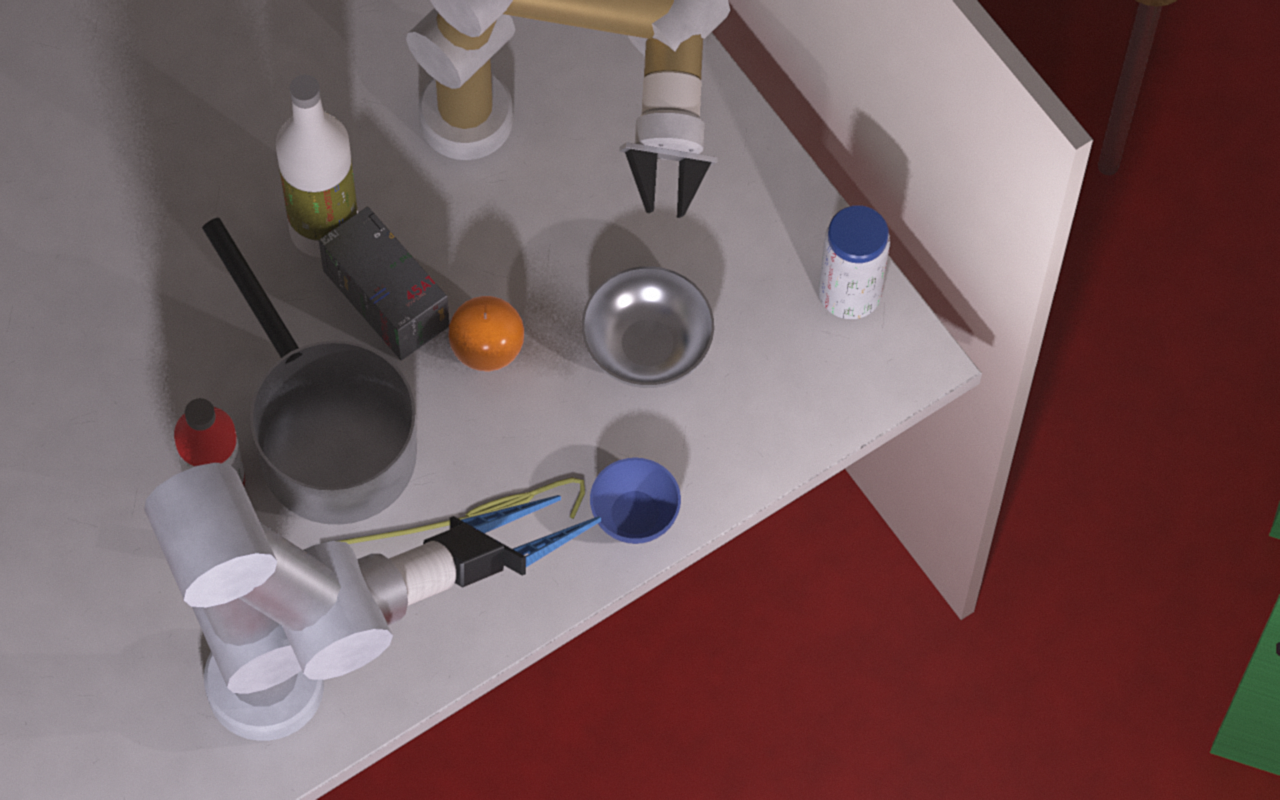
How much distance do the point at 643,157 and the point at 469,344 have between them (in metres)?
0.268

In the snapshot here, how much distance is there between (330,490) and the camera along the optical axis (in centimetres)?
374.0

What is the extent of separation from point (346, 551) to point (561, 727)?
1086 millimetres

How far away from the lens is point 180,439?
3723mm

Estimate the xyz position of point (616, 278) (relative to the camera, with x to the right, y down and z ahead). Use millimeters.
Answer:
(-25, -129, 3904)

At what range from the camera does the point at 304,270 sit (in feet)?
12.965

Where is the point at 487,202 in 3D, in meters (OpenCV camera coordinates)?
(-0.166, -0.215, 3.990)

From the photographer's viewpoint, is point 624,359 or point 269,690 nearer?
point 269,690

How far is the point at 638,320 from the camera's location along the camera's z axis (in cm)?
392.6

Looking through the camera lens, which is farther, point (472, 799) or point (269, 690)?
point (472, 799)

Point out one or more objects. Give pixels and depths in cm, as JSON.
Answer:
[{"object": "bowl", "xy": [635, 500], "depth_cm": 383.7}, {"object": "jar", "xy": [854, 262], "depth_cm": 381.4}]

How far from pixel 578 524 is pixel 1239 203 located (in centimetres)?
152.1

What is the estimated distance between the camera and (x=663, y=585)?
4.624m

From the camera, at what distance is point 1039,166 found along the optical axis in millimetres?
3608

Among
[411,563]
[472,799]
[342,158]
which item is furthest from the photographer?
[472,799]

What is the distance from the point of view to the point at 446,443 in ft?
12.687

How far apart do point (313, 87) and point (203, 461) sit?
0.395m

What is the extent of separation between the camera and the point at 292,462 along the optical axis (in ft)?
12.636
